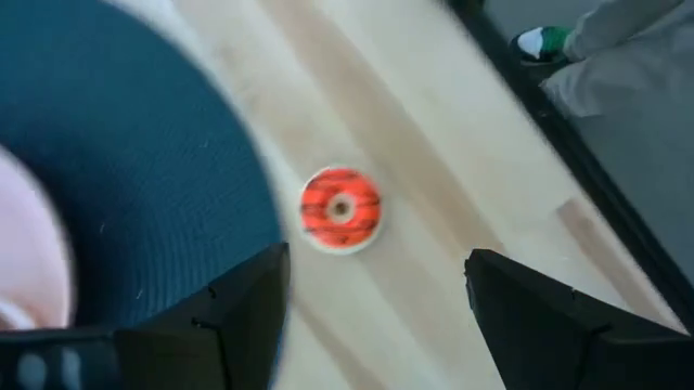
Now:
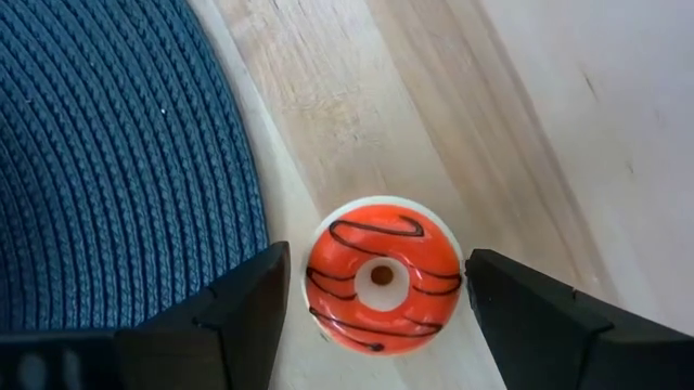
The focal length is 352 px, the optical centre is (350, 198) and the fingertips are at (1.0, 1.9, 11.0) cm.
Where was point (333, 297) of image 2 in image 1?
[316, 218]
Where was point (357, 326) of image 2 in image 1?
[331, 230]
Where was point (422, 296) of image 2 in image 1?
[362, 209]
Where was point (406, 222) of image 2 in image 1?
[347, 174]
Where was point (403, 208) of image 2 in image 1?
[345, 169]
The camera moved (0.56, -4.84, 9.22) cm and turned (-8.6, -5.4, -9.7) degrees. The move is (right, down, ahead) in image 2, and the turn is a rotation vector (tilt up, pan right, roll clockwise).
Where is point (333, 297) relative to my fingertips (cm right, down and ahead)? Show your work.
In image 1: (316, 218)
Lens distortion: small
Corrected for the turn = (316, 218) rotated by (8.6, 5.4, 9.7) degrees = (351, 162)
Shift in y = 162 - 297 = -135 px
Pixels from centre = 162 - 198 = -36 px
Depth = (focal length * move down - pixels from centre * move ahead) / shift = (352 * (-4.84) - (-36) * 9.22) / (-135) = (-1703.68 - (-331.92)) / (-135) = -1371.76 / (-135) = 10.2 cm
Right of the camera = (x - centre x) * depth / focal length = (333 - 350) * 10.2 / 352 = -0.5 cm
Down from the camera = (y - centre y) * depth / focal length = (297 - 198) * 10.2 / 352 = 2.9 cm
Offset = (right, down, depth) - fingertips = (-0.5, 2.9, 10.2) - (1.0, 1.9, 11.0) = (-1.5, 1.0, -0.8) cm
If I closed now, would that point be between the fingertips? yes
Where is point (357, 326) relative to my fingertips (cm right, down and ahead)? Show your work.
In image 1: (331, 230)
Lens distortion: small
Corrected for the turn = (331, 230) rotated by (8.6, 5.4, 9.7) degrees = (363, 176)
Shift in y = 176 - 326 = -150 px
Pixels from centre = 176 - 198 = -22 px
Depth = (focal length * move down - pixels from centre * move ahead) / shift = (352 * (-4.84) - (-22) * 9.22) / (-150) = (-1703.68 - (-202.84)) / (-150) = -1500.84 / (-150) = 10.0 cm
Right of the camera = (x - centre x) * depth / focal length = (357 - 350) * 10.0 / 352 = 0.2 cm
Down from the camera = (y - centre y) * depth / focal length = (326 - 198) * 10.0 / 352 = 3.6 cm
Offset = (right, down, depth) - fingertips = (0.2, 3.6, 10.0) - (1.0, 1.9, 11.0) = (-0.8, 1.7, -1.0) cm
If I closed now, would that point be between the fingertips? maybe
